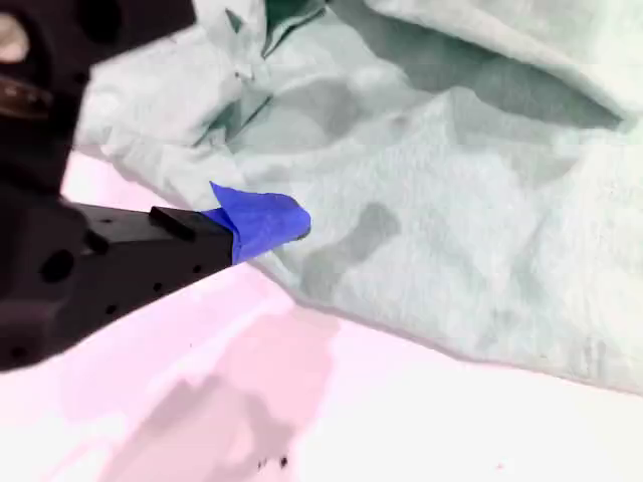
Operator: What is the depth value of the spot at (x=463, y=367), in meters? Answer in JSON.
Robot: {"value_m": 0.127}
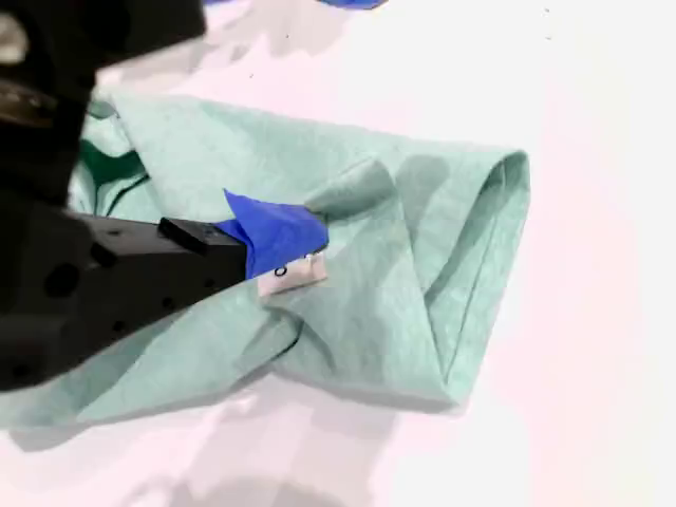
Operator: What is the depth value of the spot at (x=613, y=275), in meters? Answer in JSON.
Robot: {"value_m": 0.118}
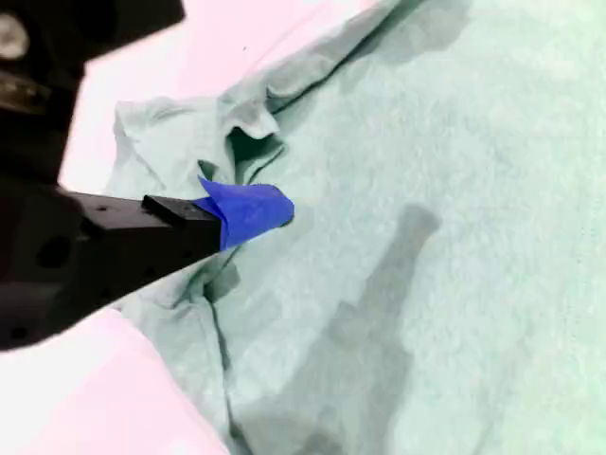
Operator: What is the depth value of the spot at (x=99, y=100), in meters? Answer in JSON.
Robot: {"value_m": 0.296}
